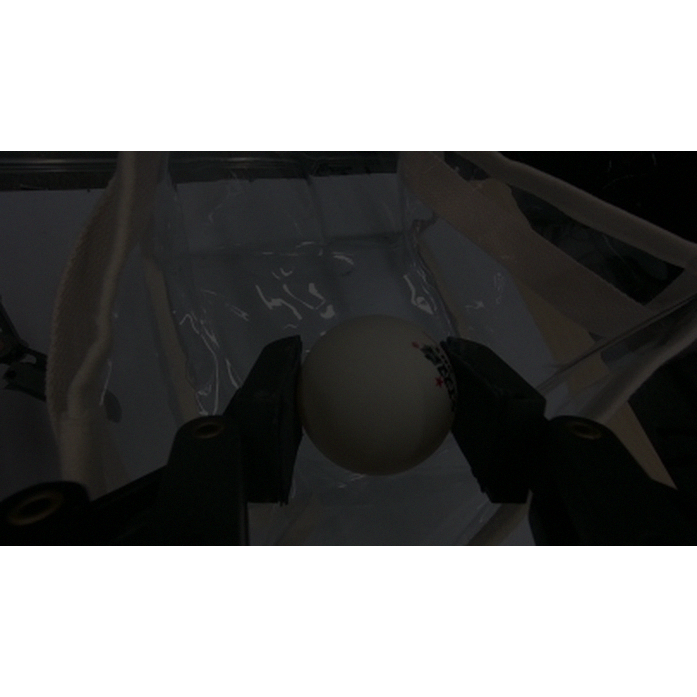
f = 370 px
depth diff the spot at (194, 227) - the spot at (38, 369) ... 163mm
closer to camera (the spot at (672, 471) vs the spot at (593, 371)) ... the spot at (593, 371)
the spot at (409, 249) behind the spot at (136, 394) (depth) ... 121mm
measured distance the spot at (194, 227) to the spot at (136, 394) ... 139mm
